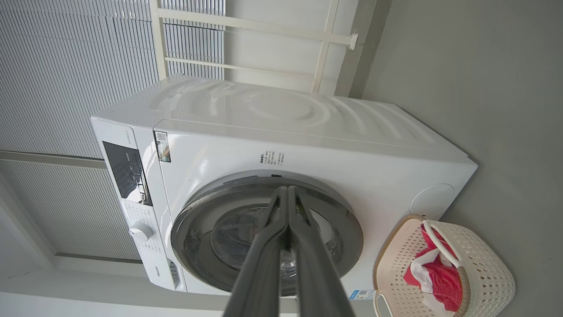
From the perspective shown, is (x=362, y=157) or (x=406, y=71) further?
(x=406, y=71)

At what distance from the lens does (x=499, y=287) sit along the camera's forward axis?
14.35 inches

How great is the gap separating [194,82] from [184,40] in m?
0.741

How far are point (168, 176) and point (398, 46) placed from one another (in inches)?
39.86

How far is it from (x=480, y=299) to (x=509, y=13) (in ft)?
1.974

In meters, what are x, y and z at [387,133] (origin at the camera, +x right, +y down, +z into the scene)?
(0.279, -0.112, 0.563)

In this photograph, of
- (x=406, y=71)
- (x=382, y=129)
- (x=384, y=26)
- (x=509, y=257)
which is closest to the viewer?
(x=509, y=257)

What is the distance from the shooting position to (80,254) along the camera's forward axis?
1945 millimetres

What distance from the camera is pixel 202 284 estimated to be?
0.700 m

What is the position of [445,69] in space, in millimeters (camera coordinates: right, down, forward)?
(491, -317, 625)

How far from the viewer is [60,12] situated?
1.118 metres

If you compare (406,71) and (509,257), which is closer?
(509,257)

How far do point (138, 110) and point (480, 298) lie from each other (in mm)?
746

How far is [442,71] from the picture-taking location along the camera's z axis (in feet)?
2.089

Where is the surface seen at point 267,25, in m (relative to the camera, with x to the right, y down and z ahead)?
(-0.073, -0.833, 1.179)

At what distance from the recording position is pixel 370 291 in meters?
0.739

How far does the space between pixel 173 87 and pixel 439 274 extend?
31.69 inches

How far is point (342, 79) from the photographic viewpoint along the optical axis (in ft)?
4.242

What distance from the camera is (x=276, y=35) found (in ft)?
4.040

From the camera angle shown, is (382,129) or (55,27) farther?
(55,27)

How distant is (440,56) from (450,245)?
0.582 metres

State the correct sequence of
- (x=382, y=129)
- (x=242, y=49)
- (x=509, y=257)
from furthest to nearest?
1. (x=242, y=49)
2. (x=382, y=129)
3. (x=509, y=257)

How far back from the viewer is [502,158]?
44.1cm
